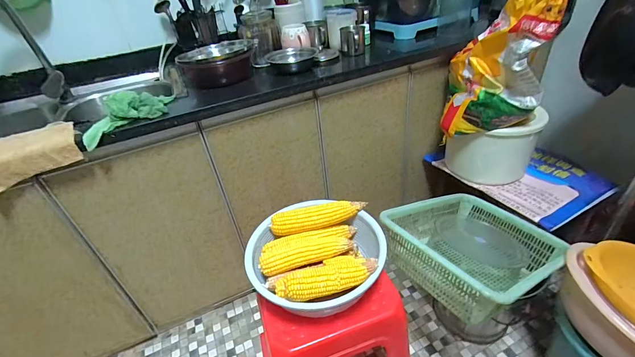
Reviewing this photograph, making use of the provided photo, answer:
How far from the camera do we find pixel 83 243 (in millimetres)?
862

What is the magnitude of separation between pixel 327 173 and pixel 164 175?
505 millimetres

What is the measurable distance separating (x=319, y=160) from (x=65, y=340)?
99.6 cm

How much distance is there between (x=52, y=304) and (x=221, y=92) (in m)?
0.815

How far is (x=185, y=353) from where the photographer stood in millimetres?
1106

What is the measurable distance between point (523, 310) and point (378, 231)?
25.00 inches

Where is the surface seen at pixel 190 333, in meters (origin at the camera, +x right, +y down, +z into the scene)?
(-0.467, 0.569, 1.161)

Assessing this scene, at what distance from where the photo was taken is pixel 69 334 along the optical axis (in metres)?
1.005

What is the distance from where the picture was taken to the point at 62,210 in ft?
2.594

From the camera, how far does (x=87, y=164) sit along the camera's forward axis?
2.478 feet

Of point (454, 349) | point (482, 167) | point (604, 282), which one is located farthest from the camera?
point (482, 167)

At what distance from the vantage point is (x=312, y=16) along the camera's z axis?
1.158 meters

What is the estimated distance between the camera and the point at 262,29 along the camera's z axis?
1046mm

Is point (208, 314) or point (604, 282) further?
point (208, 314)

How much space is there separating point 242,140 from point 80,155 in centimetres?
37.8

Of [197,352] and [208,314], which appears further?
[208,314]

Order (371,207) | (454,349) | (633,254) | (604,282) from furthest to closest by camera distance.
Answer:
(371,207) > (454,349) > (633,254) > (604,282)

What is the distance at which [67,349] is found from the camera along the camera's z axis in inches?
39.91

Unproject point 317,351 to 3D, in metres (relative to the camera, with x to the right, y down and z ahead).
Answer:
(0.001, 0.345, 0.629)

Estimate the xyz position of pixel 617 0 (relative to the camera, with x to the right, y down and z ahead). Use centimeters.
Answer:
(70.0, -41.6, 73.7)

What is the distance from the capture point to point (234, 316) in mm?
1190

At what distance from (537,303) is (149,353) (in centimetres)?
136.5

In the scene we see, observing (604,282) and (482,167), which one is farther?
(482,167)
